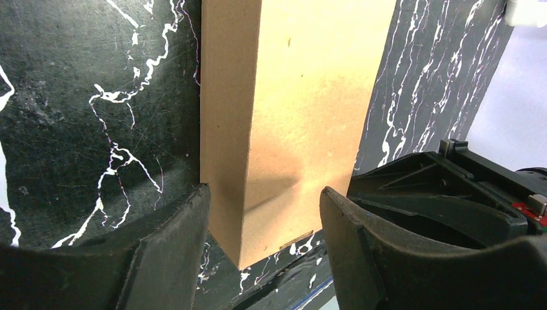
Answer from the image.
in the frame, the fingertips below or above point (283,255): above
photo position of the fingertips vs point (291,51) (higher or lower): lower
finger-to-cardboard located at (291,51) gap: 0.07 m
